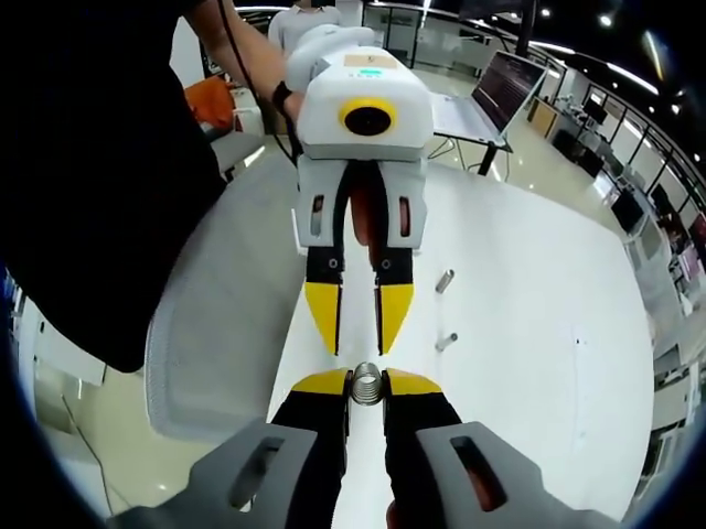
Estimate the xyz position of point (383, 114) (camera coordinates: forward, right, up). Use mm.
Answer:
(92, 10, 72)

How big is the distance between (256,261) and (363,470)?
346 millimetres

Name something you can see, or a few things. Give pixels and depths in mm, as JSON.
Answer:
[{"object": "spring", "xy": [366, 381], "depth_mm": 109}, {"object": "white table", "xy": [530, 299], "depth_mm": 378}]

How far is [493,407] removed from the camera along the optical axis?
27.5 centimetres

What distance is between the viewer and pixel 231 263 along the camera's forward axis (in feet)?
0.986

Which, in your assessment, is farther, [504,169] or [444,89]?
[444,89]

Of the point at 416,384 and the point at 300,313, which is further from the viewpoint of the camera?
the point at 300,313

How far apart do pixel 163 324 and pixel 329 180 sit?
239mm

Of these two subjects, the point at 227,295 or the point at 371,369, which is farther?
the point at 227,295

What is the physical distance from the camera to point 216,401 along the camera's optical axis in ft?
0.736

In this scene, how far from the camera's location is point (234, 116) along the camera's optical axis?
4.033ft

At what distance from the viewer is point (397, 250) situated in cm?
14.2

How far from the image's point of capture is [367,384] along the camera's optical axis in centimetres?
10.8

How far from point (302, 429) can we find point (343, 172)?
139 mm

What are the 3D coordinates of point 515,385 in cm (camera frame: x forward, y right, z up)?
(29.2, 25.5, -19.3)

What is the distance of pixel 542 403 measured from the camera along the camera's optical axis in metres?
0.267

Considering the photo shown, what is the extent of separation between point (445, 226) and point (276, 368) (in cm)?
42.4

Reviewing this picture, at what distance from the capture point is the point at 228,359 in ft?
0.917
